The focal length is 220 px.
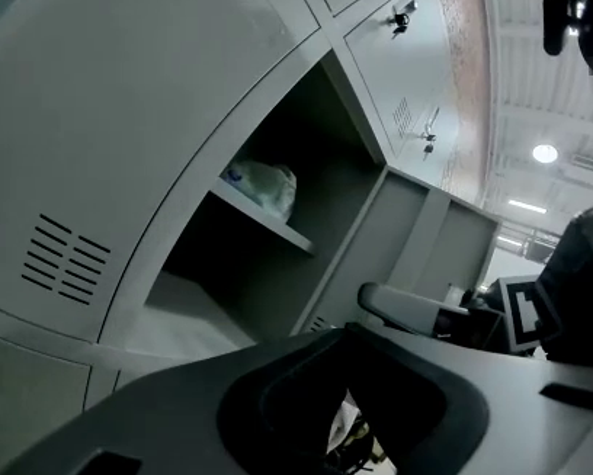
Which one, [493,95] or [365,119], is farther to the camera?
[493,95]

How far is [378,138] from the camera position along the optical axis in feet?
1.142

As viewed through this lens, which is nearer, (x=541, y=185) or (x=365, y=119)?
(x=365, y=119)

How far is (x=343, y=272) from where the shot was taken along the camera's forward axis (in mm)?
391

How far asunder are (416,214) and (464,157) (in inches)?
113.25

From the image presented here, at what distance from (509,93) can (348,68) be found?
15.434 feet

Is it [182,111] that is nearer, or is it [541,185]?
[182,111]

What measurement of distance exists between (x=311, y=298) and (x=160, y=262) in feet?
0.826

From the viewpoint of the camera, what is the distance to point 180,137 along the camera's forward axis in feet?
0.581

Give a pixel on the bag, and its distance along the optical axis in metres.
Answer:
(265, 186), 0.391 metres

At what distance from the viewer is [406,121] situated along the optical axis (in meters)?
0.385

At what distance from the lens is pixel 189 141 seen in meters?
0.183

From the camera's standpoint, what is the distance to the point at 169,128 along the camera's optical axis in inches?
6.62

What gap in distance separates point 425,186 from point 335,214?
0.612 feet

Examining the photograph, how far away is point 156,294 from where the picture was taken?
13.95 inches

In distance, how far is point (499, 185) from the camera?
395.6 centimetres

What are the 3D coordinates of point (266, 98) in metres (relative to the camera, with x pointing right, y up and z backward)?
(-0.036, 0.145, -0.209)

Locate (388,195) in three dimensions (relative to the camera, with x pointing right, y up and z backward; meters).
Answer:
(0.177, 0.082, -0.394)
